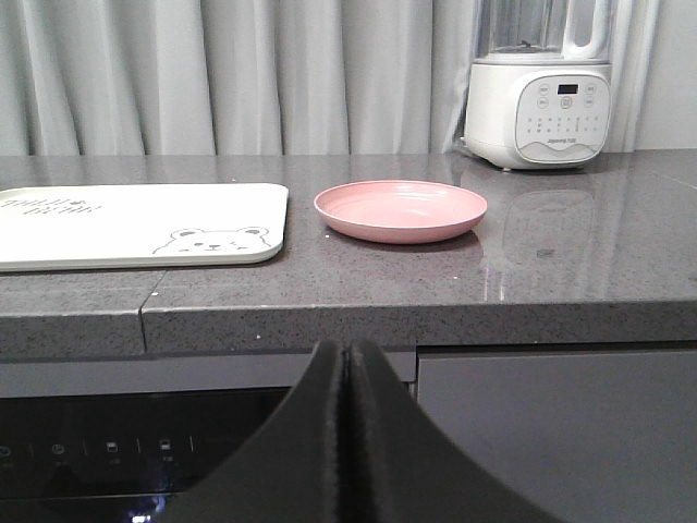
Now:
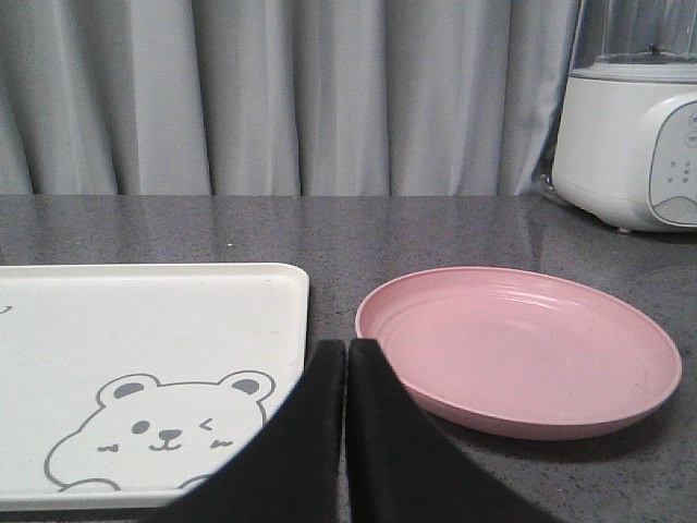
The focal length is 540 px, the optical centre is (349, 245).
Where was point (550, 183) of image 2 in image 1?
[464, 142]
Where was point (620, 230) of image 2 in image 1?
[504, 169]
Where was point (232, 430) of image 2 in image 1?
[247, 244]
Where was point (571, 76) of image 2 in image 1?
[473, 63]
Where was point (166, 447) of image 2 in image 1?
[213, 249]
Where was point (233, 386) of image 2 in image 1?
[245, 232]
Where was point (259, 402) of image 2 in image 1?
[261, 236]
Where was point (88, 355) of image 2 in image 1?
[159, 223]
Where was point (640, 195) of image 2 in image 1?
[511, 142]
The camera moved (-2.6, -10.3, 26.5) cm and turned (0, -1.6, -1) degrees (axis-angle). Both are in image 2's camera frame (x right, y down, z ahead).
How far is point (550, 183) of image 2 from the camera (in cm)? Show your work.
Same point in image 1: (464, 142)
Lens distortion: small
Without the rotation = (464, 142) rotated by (0, 1.6, 1) degrees = (482, 144)
Disparity in x = 482 − 550 = -68 px
Pixels from centre = 482 − 349 = 133 px
Depth = (focal length × move right − pixels from centre × move ahead) / disparity = (540 × (-2.6) − 133 × 26.5) / (-68) = (-1404 − 3524.5) / (-68) = -4928.5 / (-68) = 72.5 cm
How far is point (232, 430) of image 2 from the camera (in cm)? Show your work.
Same point in image 1: (247, 244)
Lens distortion: small
Without the rotation = (247, 244) rotated by (0, 1.6, 1) degrees = (263, 242)
Disparity in y = 242 − 430 = -188 px
Pixels from centre = 242 − 245 = -3 px
Depth = (focal length × move down − pixels from centre × move ahead) / disparity = (540 × (-10.3) − (-3) × 26.5) / (-188) = (-5562 − (-79.5)) / (-188) = -5482.5 / (-188) = 29.2 cm
